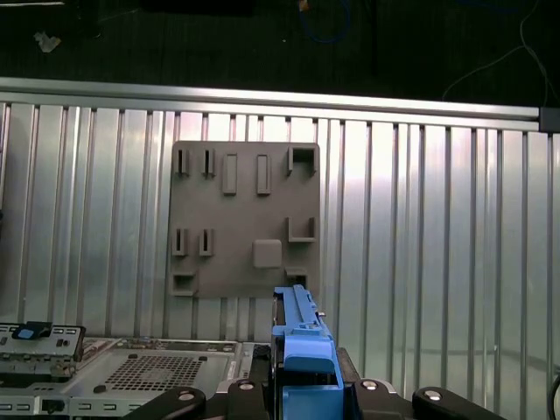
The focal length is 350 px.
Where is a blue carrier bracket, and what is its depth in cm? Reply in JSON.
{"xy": [310, 347], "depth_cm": 11.7}
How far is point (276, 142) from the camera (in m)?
0.49
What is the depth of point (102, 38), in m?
1.32
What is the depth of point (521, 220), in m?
0.51
